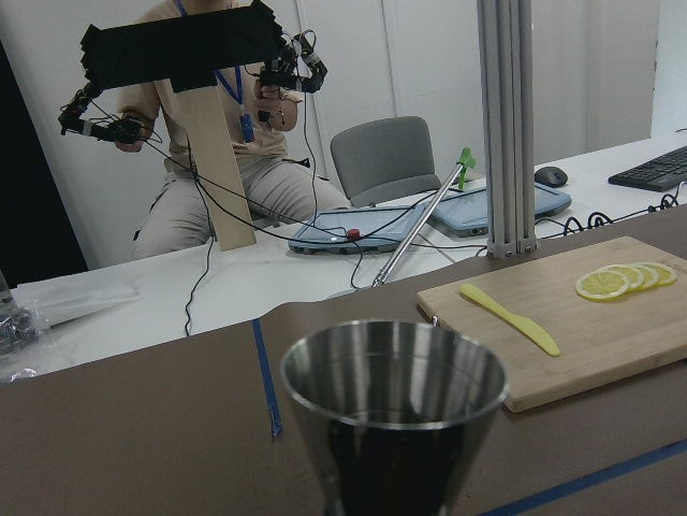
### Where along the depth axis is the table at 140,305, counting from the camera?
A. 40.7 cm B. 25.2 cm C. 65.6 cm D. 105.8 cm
D

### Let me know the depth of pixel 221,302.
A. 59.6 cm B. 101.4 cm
B

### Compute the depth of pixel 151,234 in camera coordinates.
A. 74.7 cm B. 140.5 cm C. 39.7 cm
B

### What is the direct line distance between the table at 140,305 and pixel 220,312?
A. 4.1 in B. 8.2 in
B

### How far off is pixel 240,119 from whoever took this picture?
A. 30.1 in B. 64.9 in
B

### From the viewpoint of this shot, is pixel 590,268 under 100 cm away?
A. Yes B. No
A

